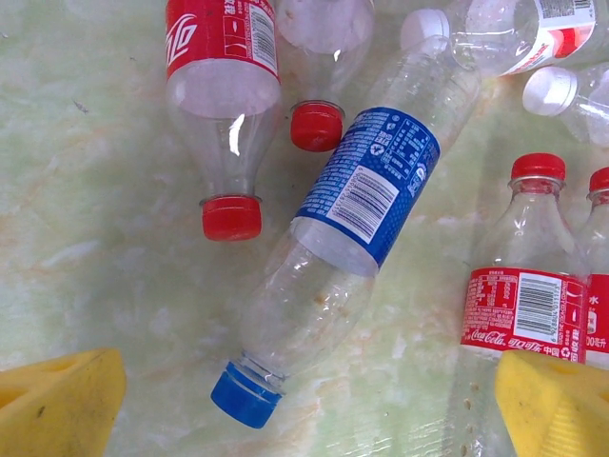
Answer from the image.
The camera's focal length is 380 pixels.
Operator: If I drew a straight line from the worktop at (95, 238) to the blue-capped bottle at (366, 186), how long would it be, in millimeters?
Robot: 153mm
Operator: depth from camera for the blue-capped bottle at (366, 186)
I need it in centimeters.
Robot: 18cm
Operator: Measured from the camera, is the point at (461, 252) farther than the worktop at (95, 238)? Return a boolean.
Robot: true
